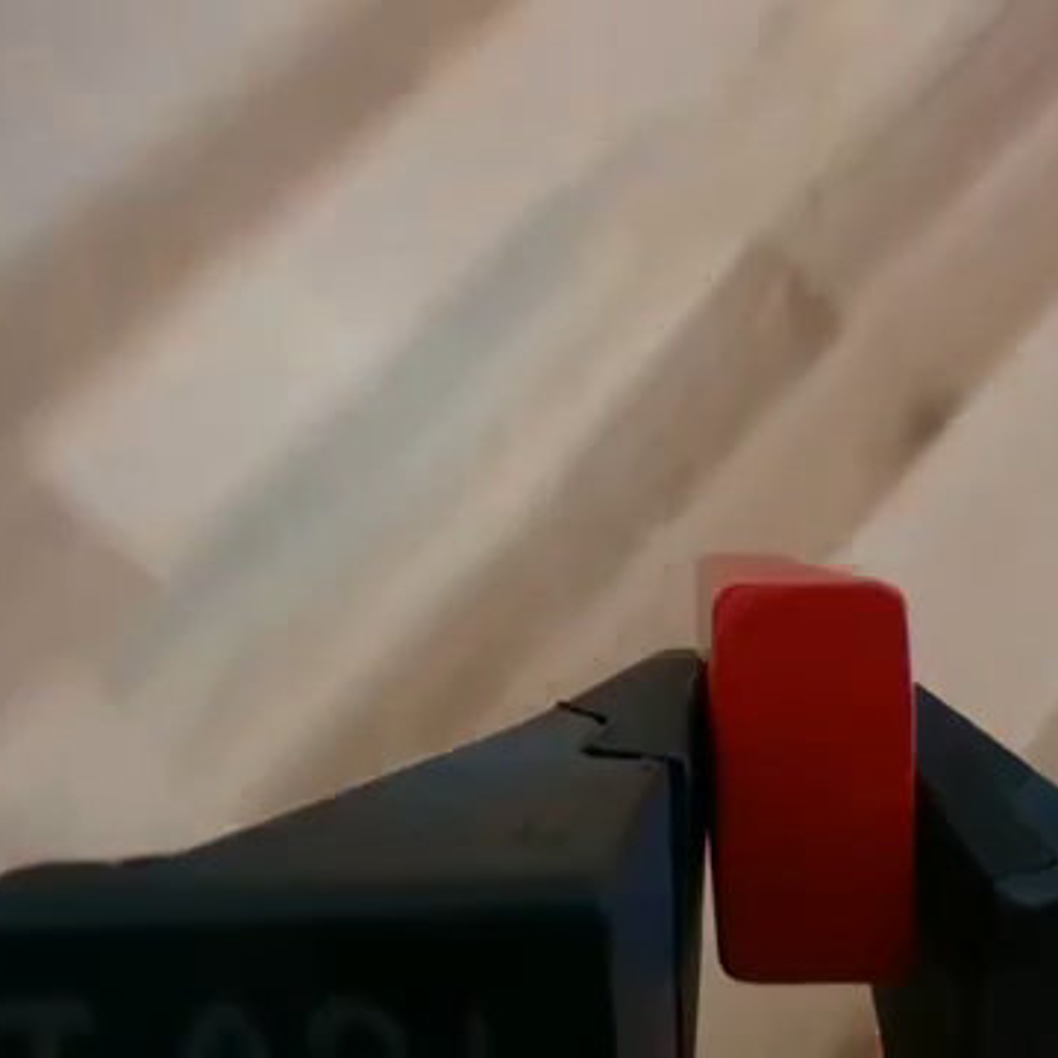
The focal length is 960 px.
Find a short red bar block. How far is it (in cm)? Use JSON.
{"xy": [803, 633], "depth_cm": 7.6}
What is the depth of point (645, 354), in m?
0.275
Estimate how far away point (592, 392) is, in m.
0.271
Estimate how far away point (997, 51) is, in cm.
30.6
